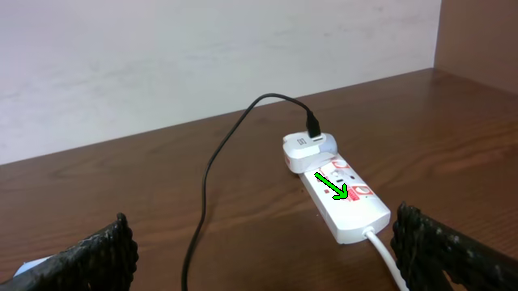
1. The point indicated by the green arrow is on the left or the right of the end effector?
Right
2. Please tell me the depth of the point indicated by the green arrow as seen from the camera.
Around 11.9 inches
